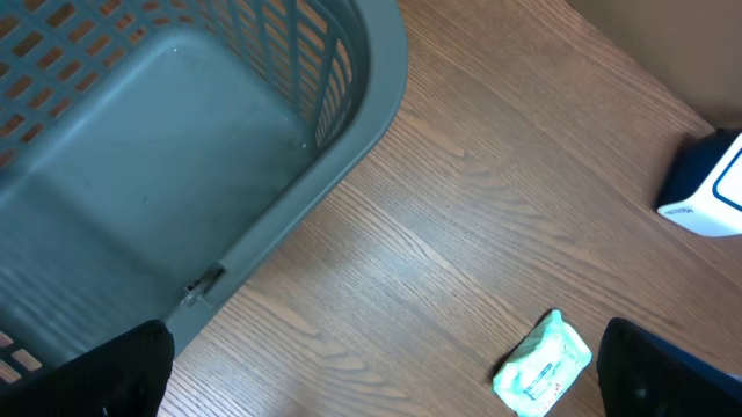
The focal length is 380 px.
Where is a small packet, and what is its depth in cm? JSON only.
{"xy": [539, 371], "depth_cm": 44.8}
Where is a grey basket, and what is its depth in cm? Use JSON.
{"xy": [197, 109], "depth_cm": 43.9}
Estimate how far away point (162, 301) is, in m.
0.423
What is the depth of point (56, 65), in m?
0.353
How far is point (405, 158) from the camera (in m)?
0.470
